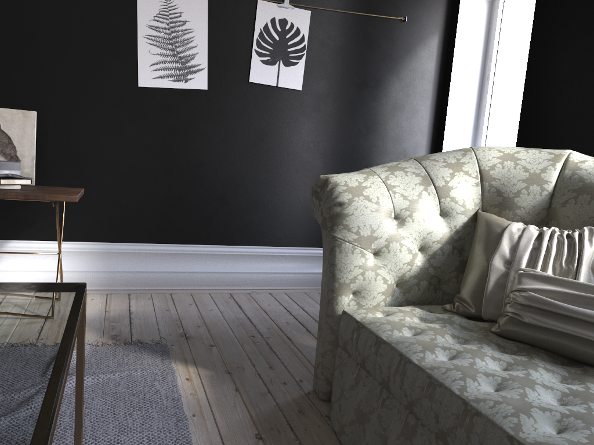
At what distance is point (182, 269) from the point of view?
374 centimetres

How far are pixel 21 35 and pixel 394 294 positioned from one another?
9.19ft

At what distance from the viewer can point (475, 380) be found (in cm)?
139

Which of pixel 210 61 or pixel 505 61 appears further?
pixel 505 61

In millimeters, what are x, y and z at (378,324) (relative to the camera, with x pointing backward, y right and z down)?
(-1837, 291, 329)

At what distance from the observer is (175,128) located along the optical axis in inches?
141

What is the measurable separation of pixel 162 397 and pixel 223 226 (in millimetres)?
1889

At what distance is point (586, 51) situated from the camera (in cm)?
293

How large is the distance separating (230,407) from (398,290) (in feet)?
2.76

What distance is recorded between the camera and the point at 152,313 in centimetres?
313

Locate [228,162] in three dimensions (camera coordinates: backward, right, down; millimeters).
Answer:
(-3748, -501, -512)

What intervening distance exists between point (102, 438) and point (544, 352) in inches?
58.1

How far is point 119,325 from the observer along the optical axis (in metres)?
2.88

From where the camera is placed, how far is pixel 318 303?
12.1ft

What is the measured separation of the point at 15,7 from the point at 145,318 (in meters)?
2.08

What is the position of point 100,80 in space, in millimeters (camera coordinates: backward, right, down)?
(-3394, -1299, -1004)

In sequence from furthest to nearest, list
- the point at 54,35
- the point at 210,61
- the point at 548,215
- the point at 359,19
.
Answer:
the point at 359,19 → the point at 210,61 → the point at 54,35 → the point at 548,215

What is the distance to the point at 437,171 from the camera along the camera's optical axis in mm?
2245

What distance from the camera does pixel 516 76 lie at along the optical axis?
12.8 ft

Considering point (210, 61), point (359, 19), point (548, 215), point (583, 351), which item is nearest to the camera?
point (583, 351)

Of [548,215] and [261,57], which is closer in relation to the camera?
[548,215]

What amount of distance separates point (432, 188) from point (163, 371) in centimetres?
144

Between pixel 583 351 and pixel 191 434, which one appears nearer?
pixel 583 351
